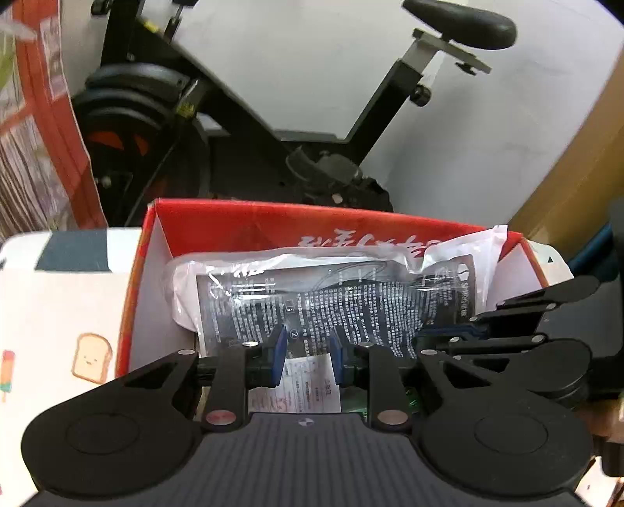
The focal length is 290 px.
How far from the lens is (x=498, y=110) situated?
51.7 cm

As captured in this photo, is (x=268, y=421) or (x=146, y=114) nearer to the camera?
(x=268, y=421)

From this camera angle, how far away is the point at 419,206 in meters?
0.883

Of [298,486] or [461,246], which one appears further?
[461,246]

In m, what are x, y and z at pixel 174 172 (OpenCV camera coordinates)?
(-0.309, -0.210, 0.604)

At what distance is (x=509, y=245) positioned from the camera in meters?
0.225

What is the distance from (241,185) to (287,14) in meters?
0.497

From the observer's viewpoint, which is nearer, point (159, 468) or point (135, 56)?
point (159, 468)

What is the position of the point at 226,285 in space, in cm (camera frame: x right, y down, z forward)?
(-4.6, 1.3, 16.1)

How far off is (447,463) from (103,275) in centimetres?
30.6

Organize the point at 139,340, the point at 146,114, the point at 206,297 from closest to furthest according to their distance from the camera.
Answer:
the point at 139,340
the point at 206,297
the point at 146,114

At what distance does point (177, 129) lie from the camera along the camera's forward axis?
51.2 centimetres

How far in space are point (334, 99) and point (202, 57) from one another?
16.46 inches

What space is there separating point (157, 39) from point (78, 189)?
0.313 m

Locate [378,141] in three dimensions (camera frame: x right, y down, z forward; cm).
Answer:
(25.1, -43.0, 95.4)

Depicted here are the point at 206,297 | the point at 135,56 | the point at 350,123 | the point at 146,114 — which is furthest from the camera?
the point at 350,123

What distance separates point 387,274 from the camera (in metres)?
0.191

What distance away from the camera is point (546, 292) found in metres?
0.151

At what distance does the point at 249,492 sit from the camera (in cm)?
3.7

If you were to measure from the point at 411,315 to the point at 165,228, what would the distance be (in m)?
0.171

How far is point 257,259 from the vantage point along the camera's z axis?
164 mm

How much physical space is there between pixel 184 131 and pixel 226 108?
9.9 centimetres

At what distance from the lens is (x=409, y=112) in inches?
33.53
